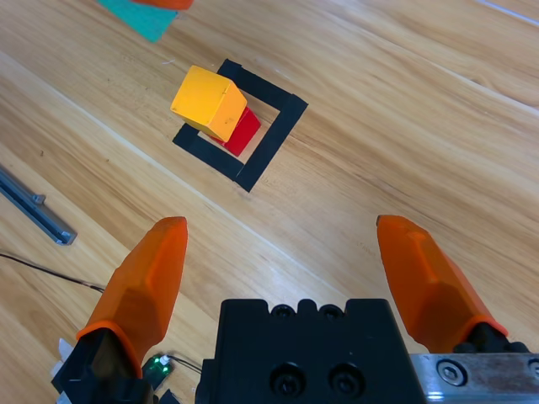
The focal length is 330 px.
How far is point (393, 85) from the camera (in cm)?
29.9
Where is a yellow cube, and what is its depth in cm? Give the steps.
Location: (209, 102)
Edge pixels: (179, 87), (240, 118)
Apparent size = √((240 - 179)² + (118 - 87)²) = 68 px
Actual size ≈ 5.4 cm
Depth = focal length · actual size / apparent size = 330 · 5.4 / 68 = 26.2 cm
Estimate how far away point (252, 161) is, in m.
0.322
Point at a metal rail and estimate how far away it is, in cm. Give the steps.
Location: (33, 206)
Edge pixels: (26, 215), (43, 195)
Apparent size = √((43 - 26)² + (215 - 195)²) = 26 px
Actual size ≈ 2.7 cm
Depth = focal length · actual size / apparent size = 330 · 2.7 / 26 = 34.3 cm
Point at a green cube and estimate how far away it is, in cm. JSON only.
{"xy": [139, 18], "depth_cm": 37.0}
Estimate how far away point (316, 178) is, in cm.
30.6
